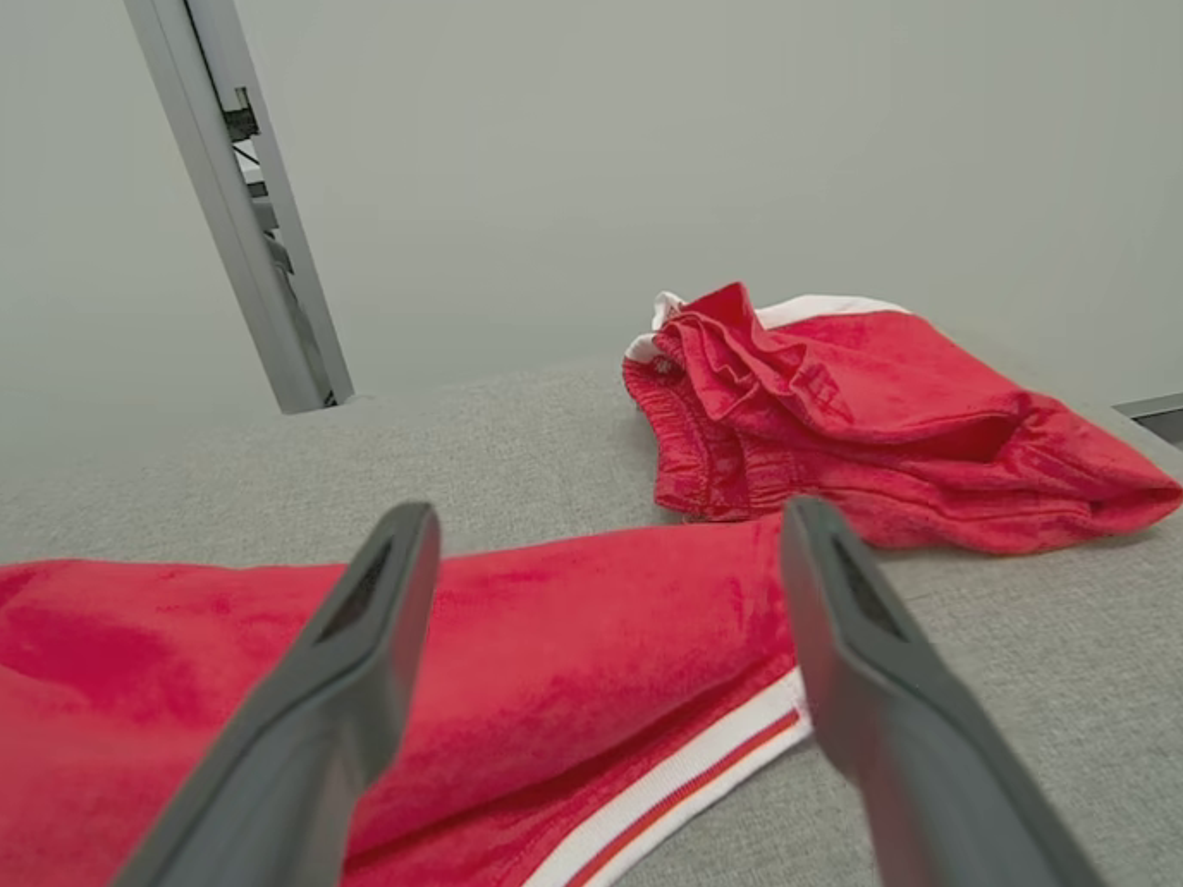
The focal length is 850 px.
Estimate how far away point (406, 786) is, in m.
0.19
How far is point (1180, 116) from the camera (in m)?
0.76
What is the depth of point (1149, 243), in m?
0.81
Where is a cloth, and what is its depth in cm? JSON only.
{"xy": [809, 396], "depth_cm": 27.1}
